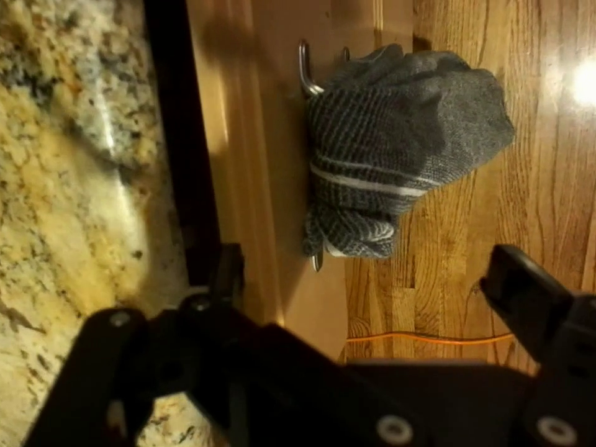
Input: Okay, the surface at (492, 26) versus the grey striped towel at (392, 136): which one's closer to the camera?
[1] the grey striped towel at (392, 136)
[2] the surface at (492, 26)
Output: 1
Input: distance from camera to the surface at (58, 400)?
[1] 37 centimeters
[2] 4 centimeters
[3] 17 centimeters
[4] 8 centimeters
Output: 4
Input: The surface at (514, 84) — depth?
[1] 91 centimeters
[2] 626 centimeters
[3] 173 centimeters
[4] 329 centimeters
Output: 1
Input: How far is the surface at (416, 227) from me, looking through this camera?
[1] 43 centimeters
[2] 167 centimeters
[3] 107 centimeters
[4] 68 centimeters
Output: 3
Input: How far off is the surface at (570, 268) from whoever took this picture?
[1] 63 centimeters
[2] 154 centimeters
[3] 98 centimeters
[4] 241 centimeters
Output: 3
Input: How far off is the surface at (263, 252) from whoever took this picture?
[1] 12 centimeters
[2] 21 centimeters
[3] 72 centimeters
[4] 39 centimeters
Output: 2
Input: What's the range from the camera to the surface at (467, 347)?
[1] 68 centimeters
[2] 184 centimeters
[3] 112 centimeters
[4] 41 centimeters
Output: 3
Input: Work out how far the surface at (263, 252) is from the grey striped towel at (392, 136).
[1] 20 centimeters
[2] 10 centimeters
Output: 2
